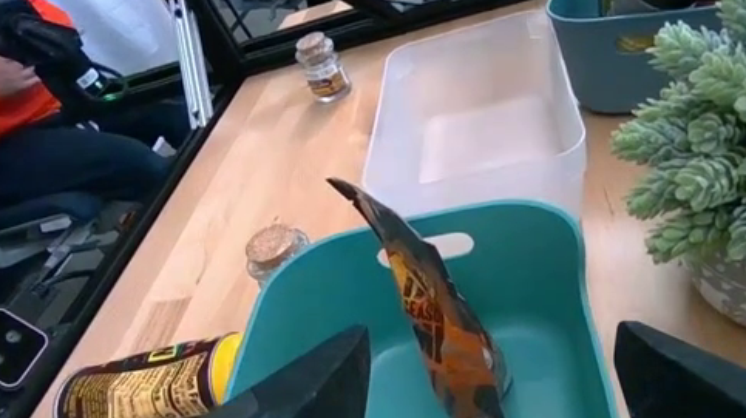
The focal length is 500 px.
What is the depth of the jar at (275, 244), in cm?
28.2
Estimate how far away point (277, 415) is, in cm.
6.6
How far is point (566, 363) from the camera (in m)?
0.24
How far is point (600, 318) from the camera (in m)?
0.26
